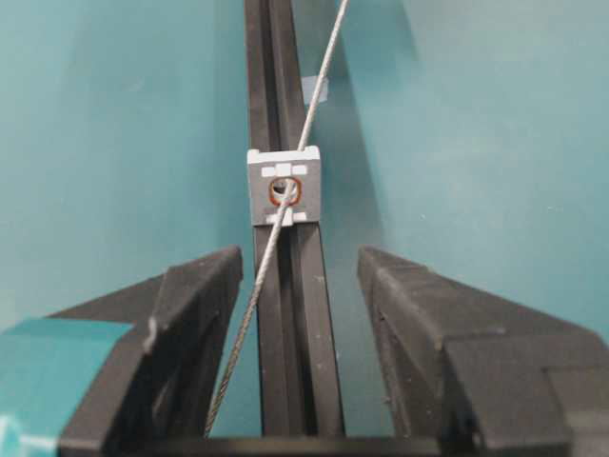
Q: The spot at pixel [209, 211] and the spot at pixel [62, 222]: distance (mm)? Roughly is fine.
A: 54 mm.
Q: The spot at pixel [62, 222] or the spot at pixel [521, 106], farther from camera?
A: The spot at pixel [521, 106].
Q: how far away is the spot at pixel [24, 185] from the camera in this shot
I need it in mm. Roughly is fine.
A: 237 mm.
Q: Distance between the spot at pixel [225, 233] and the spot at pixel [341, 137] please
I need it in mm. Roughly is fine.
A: 69 mm.
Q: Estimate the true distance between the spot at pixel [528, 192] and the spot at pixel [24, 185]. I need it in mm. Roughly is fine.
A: 196 mm.
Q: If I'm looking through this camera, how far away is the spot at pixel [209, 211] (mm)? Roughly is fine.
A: 232 mm.
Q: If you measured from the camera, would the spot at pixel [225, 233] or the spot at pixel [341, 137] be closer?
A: The spot at pixel [225, 233].
